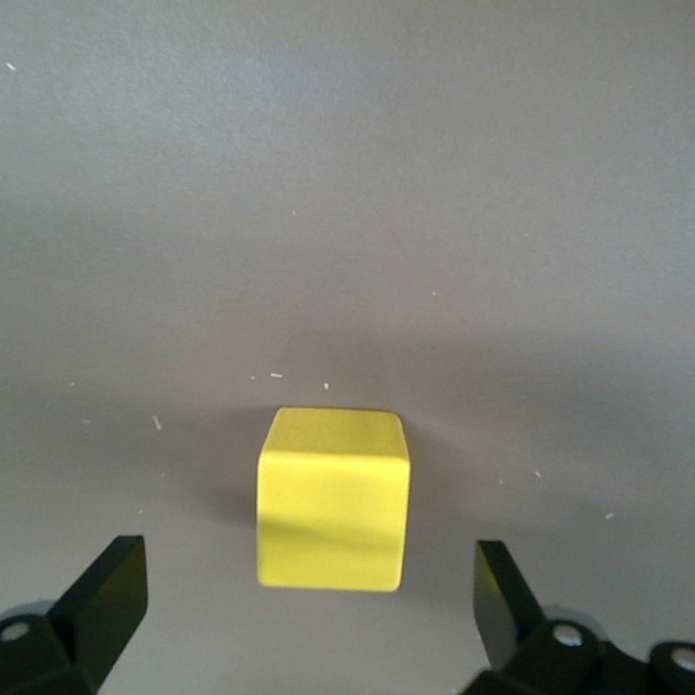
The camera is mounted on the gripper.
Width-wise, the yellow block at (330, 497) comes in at 0.050 m.
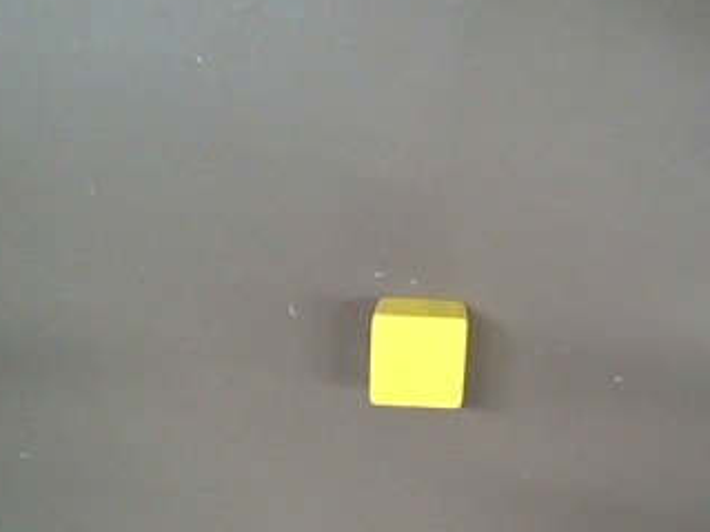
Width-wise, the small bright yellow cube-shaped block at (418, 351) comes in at 0.052 m.
